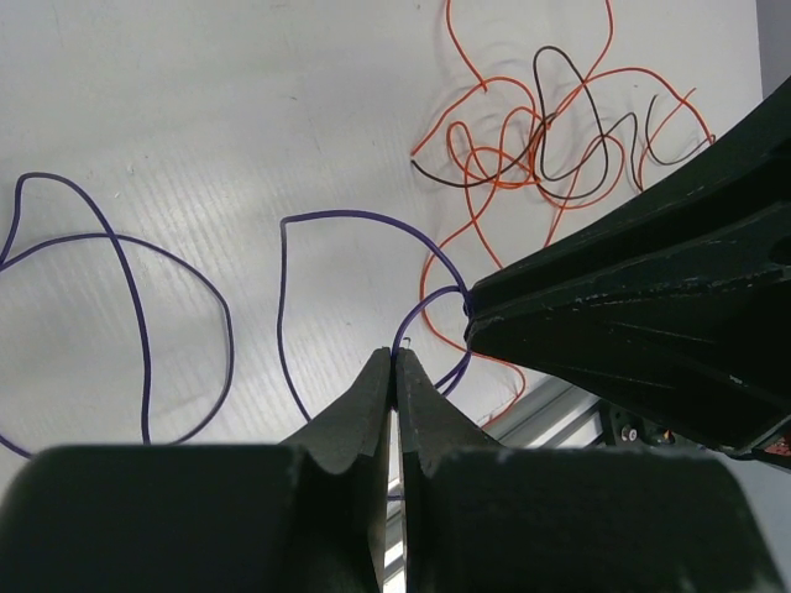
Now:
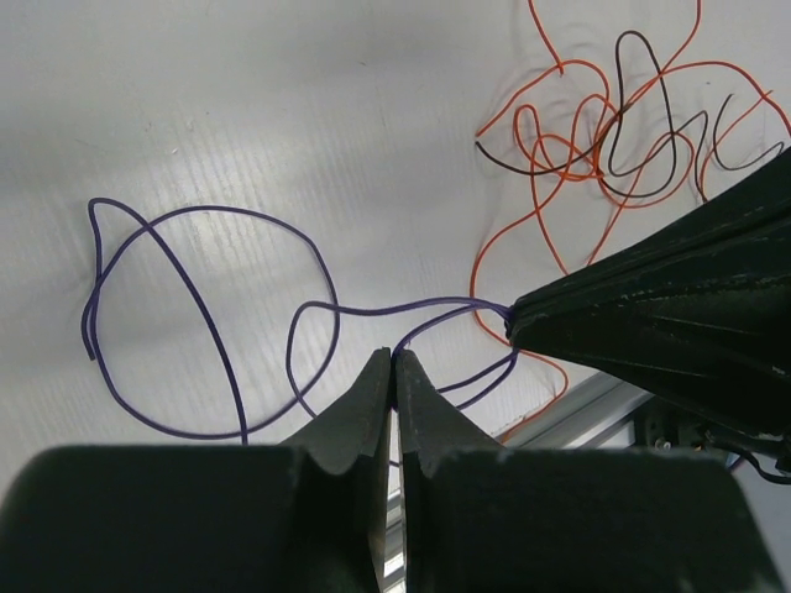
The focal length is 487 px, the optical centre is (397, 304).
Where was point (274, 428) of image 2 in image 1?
hidden
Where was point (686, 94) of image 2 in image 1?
[614, 98]
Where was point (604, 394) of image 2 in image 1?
[566, 391]
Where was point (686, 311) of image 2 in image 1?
moved
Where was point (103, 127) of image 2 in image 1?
[45, 178]
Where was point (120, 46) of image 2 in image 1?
[56, 102]
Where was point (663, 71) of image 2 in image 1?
[585, 79]
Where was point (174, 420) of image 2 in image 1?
hidden
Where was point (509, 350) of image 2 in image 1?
[462, 353]
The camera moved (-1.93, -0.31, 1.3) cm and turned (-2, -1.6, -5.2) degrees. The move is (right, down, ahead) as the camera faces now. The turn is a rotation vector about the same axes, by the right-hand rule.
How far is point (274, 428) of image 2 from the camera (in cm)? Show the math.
Same point in image 1: hidden, so can't triangulate
Depth ≈ 23.3 cm
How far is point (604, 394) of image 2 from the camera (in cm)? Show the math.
Same point in image 1: (566, 391)
Lens distortion: small
With the camera's turn undone = (566, 391) rotated by (2, 1.6, 5.2) degrees = (572, 390)
Shift in x = 572 - 604 = -32 px
Pixels from centre = 572 - 397 = 175 px
Depth = (focal length × move right - pixels from centre × move ahead) / shift = (487 × (-1.93) - 175 × 1.3) / (-32) = (-939.91 - 227.5) / (-32) = -1167.41 / (-32) = 36.5 cm
